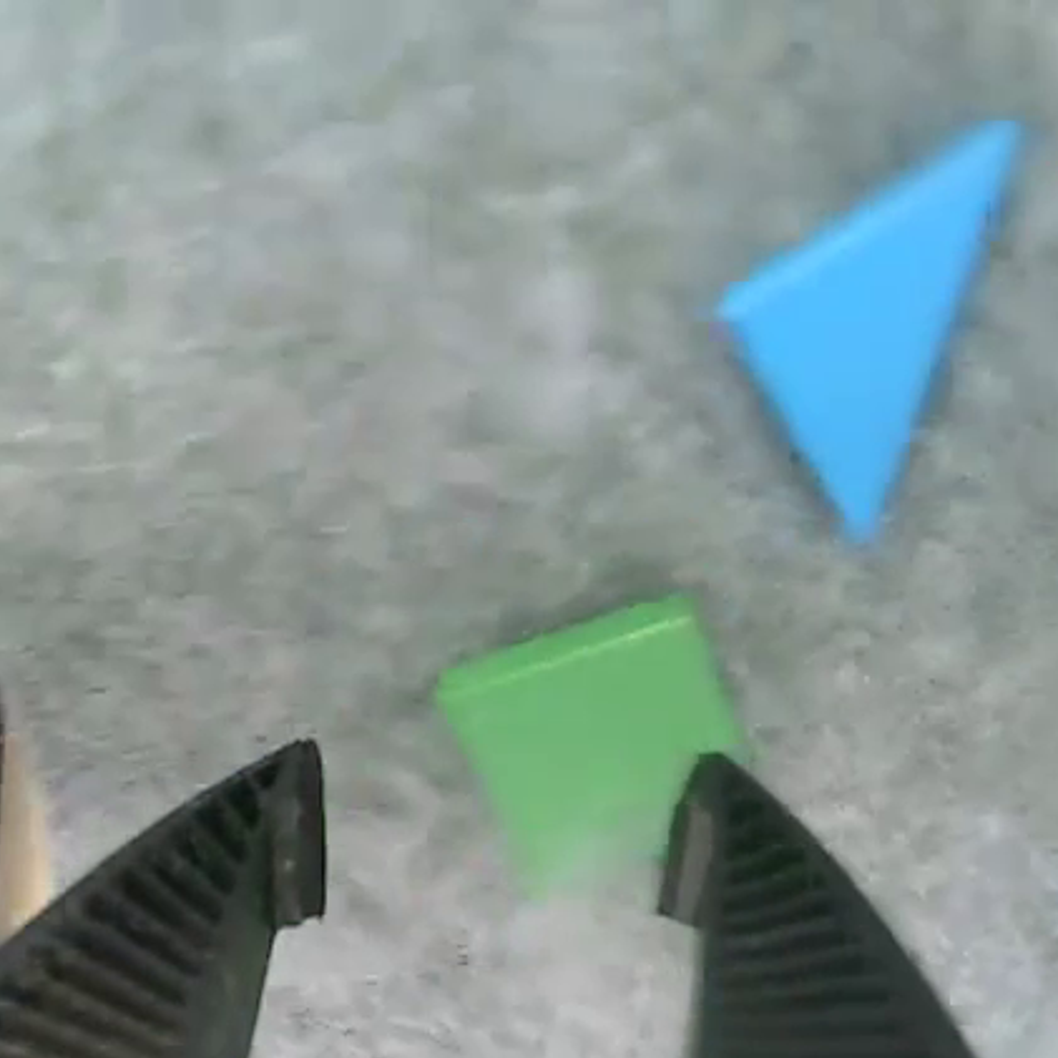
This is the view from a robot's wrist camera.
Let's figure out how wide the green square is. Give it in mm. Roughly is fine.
It's about 35 mm across.
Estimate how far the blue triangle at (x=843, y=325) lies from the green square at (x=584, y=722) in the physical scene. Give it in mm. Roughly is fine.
Just about 60 mm.
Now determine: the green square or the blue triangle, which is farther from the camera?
It's the green square.
